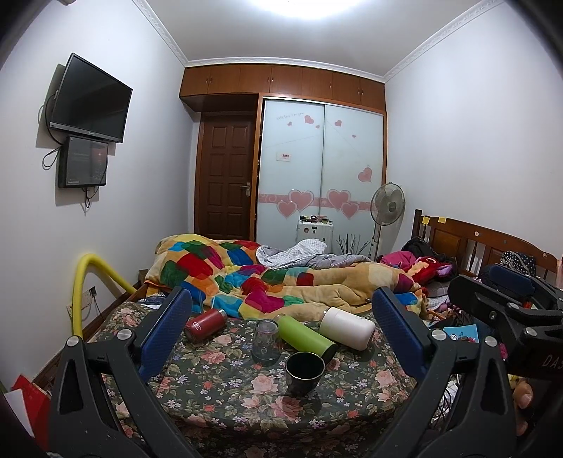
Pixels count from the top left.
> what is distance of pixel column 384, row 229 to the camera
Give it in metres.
2.35 metres
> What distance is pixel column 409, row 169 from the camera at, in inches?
71 inches
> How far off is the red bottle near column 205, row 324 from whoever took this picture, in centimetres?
48 centimetres
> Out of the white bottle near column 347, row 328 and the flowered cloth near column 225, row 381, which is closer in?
the flowered cloth
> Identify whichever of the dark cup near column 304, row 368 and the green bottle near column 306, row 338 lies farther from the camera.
the green bottle
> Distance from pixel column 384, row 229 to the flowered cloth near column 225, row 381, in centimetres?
240 centimetres
